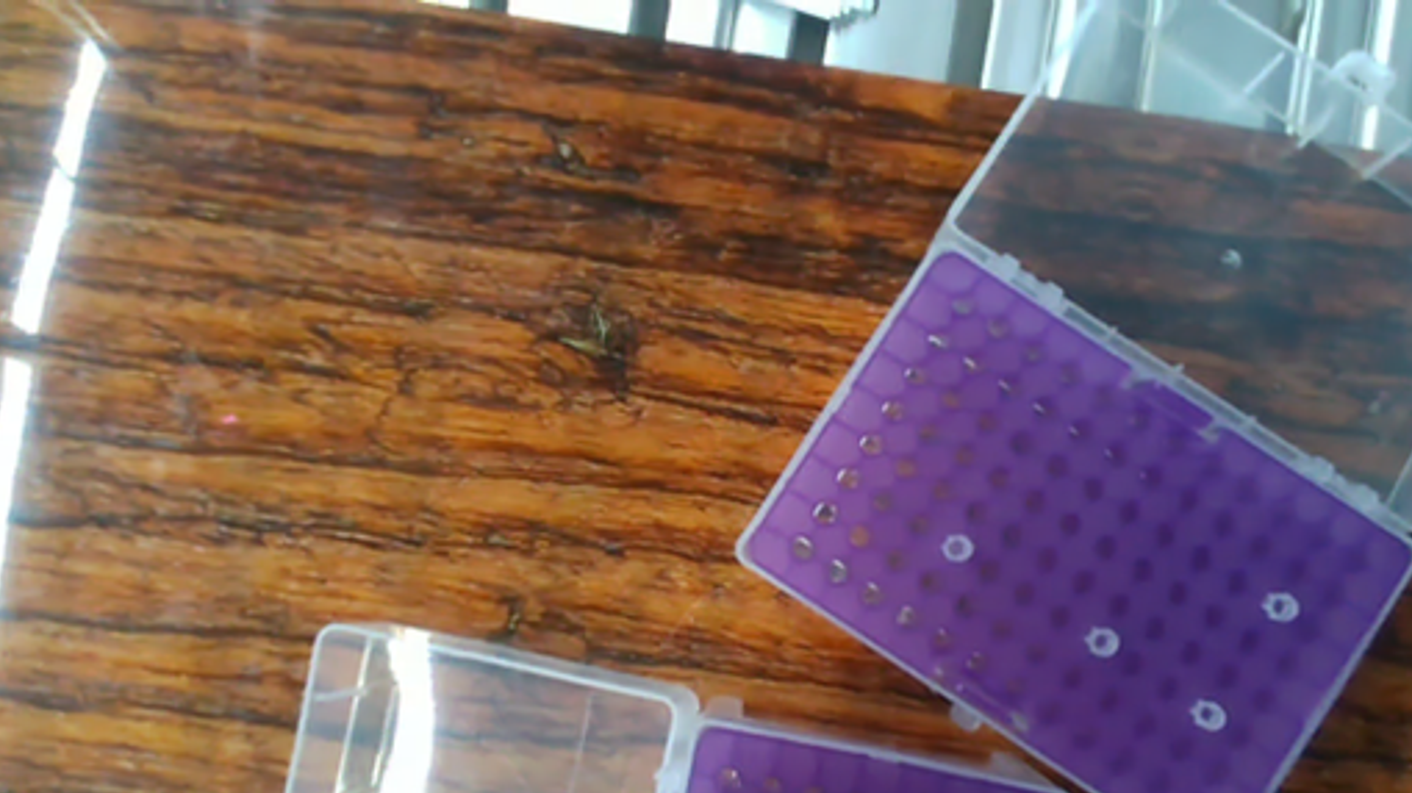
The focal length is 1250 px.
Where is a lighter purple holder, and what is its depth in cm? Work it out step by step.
Location: (1080, 555)
Edge pixels: (837, 397), (1323, 714)
Span in pixels = sqrt((1323 - 837)^2 + (714 - 397)^2) = 580 px
Actual span ≈ 12.1 cm
Distance = focal length * actual span / span in pixels = 1250 * 12.1 / 580 = 26.1 cm
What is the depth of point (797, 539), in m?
0.264
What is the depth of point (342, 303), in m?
0.307
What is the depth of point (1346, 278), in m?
0.311
